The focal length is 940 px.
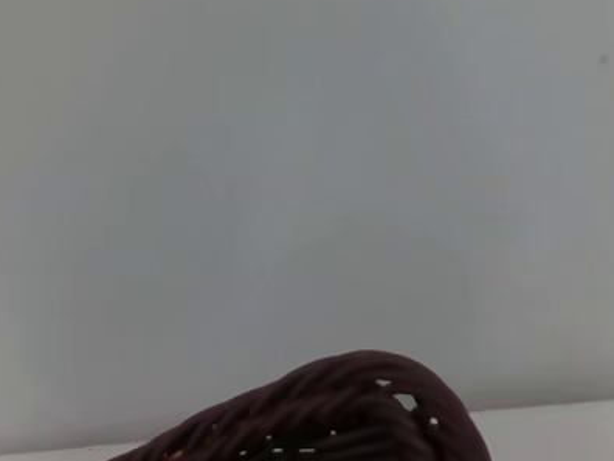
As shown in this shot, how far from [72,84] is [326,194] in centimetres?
12.4

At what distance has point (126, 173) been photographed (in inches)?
17.25

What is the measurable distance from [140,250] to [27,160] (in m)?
0.070

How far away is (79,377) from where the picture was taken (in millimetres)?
529

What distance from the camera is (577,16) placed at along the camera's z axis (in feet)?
1.249

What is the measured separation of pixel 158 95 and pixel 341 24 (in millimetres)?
87

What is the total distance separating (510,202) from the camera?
0.433 m

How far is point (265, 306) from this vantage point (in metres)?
0.484

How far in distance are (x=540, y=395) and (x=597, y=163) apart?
139mm

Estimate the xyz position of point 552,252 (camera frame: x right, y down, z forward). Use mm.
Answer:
(116, 10, 447)

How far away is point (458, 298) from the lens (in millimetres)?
468

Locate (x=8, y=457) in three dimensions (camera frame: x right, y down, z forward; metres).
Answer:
(-0.181, 0.137, 0.568)

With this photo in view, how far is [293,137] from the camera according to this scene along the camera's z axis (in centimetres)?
42.1

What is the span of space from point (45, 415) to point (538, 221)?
30.6 centimetres

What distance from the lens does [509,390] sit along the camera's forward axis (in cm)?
49.7

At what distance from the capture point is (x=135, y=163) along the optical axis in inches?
17.12

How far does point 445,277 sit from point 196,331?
137 millimetres

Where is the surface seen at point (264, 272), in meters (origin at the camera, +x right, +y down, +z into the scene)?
(-0.021, 0.021, 0.470)
